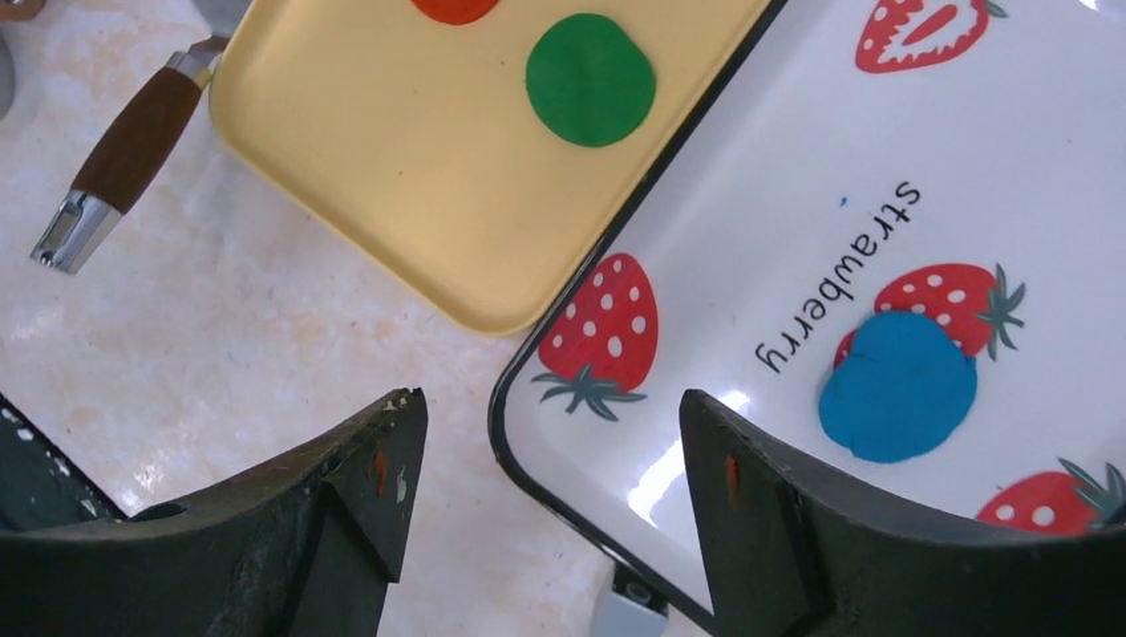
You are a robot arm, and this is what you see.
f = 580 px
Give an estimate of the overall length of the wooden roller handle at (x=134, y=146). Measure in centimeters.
7.5
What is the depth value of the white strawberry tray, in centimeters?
26.9
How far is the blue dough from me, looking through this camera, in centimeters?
26.7
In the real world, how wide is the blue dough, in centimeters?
6.0
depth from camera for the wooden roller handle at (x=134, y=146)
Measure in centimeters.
27.1
